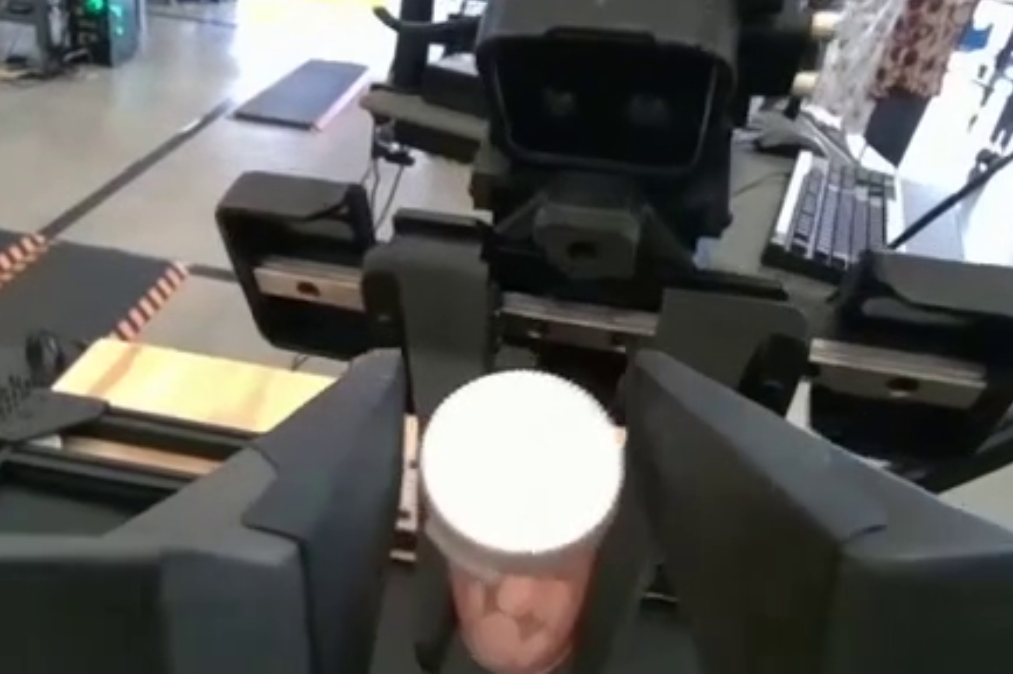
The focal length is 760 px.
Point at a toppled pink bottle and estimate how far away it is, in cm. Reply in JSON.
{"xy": [519, 453], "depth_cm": 9.7}
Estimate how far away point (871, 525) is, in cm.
5.9
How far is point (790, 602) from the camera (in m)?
0.06
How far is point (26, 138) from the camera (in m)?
3.25
